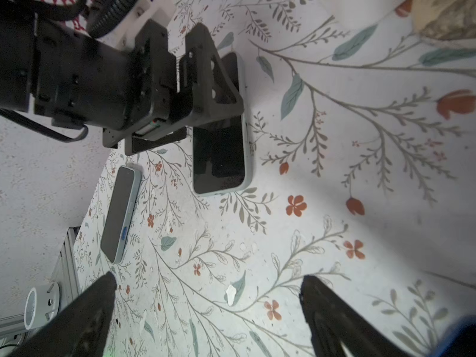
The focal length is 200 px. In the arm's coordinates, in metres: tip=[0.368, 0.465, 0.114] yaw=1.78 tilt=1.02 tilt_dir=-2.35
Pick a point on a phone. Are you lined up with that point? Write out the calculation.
Phone: pixel (127, 184)
Going straight down, the gripper lands at: (286, 273)
Offset right in the picture ≈ -0.253 m
Offset up in the picture ≈ 0.112 m
Picture right, in the arm's axes = (cos(yaw), sin(yaw)) = (cos(1.78), sin(1.78)) = (-0.208, 0.978)
Picture up, in the arm's axes = (-sin(yaw), cos(yaw)) = (-0.978, -0.208)
Move = offset right × picture right + offset up × picture up = -0.253 × (-0.208, 0.978) + 0.112 × (-0.978, -0.208) = (-0.057, -0.271) m
Target = tip + move = (0.368, 0.465) + (-0.057, -0.271) = (0.311, 0.194) m
Distance to move = √((-0.057)² + (-0.271)²) = 0.277 m
Lined up (within 0.02 m)? 0.277 ≥ 0.02, so no
